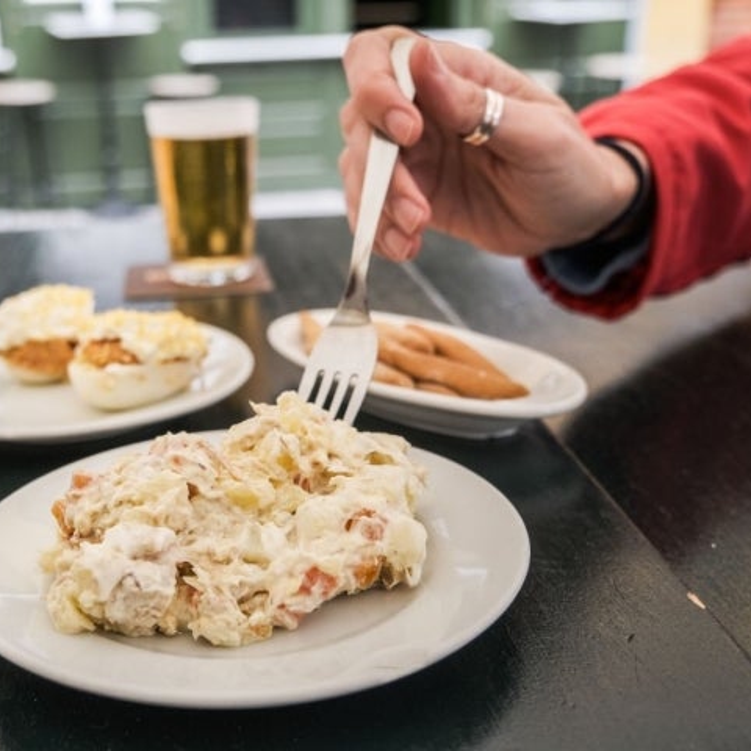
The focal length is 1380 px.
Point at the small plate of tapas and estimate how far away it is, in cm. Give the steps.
Location: (446, 374)
Edge pixels: (268, 334), (581, 402)
Size in the image = √((581 - 268)² + (402 - 334)²) = 320 px
True size ≈ 14.7 cm
Distance from the camera = focal length × true size / size in the image = 1380 × 14.7 / 320 = 63.4 cm
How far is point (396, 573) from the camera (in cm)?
47.5
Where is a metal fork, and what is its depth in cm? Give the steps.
Location: (352, 313)
Edge pixels: (330, 413), (406, 38)
Size in the image = √((406 - 330)² + (413 - 38)²) = 383 px
True size ≈ 17.2 cm
Distance from the camera = focal length × true size / size in the image = 1380 × 17.2 / 383 = 62.0 cm
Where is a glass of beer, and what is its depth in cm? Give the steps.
Location: (207, 185)
Edge pixels: (201, 99), (213, 285)
Size in the image = √((213 - 201)² + (285 - 99)²) = 186 px
True size ≈ 12.4 cm
Distance from the camera = focal length × true size / size in the image = 1380 × 12.4 / 186 = 92.0 cm
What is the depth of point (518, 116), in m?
0.743
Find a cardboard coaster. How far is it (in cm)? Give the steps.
Location: (172, 290)
Edge pixels: (124, 287), (271, 283)
Size in the image = √((271 - 124)² + (287 - 283)²) = 147 px
True size ≈ 9.7 cm
Distance from the camera = focal length × true size / size in the image = 1380 × 9.7 / 147 = 91.1 cm
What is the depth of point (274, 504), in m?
0.498
